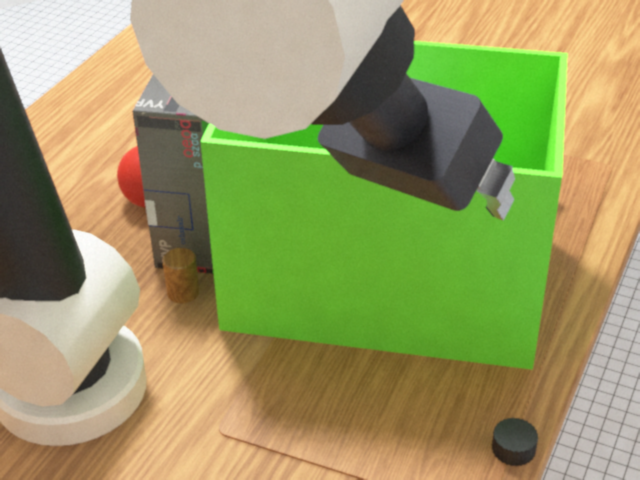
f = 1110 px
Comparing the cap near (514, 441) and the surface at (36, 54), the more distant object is the surface at (36, 54).
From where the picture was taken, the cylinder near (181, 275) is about 108.6 centimetres away.
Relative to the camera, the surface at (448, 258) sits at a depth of 96.6 centimetres.
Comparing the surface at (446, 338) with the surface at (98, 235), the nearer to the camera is the surface at (446, 338).
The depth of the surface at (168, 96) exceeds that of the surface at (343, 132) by 38.6 centimetres.
